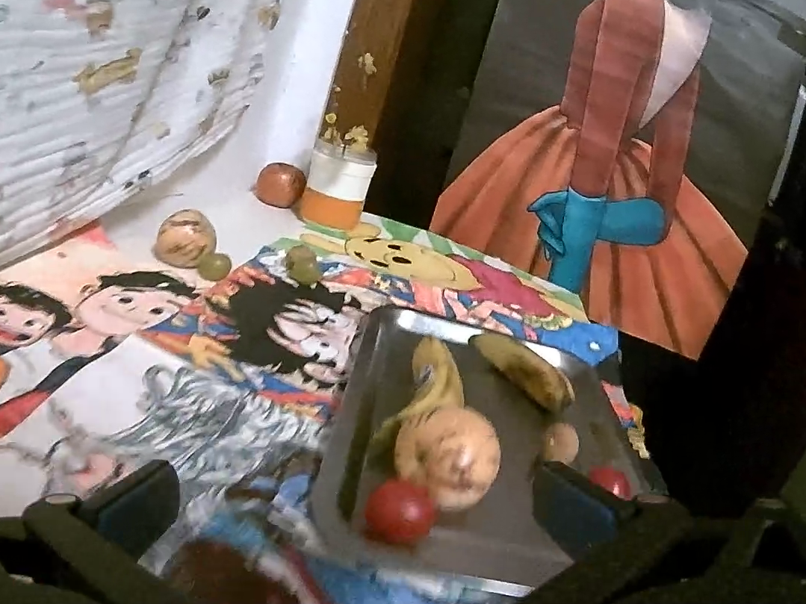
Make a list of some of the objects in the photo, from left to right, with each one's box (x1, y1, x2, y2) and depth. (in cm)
anime poster: [145, 220, 618, 420], 41.3 cm
small brown fruit: [285, 245, 323, 285], 52.5 cm
metal tray: [311, 307, 661, 596], 26.9 cm
red tomato: [364, 479, 436, 544], 24.6 cm
banana: [367, 337, 465, 460], 34.8 cm
banana: [469, 332, 574, 413], 40.9 cm
small brown fruit: [542, 422, 580, 464], 33.5 cm
red tomato: [588, 466, 633, 500], 29.6 cm

